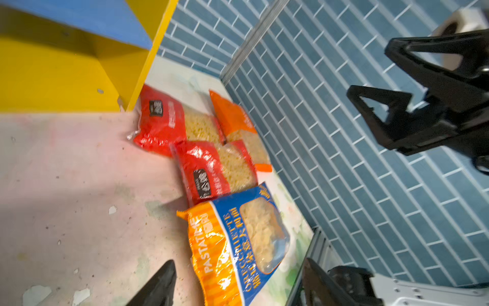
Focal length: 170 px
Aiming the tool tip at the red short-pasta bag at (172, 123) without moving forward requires 12.7 centimeters left and 0.7 centimeters up.
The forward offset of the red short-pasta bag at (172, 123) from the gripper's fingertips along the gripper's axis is 28.2 centimeters.
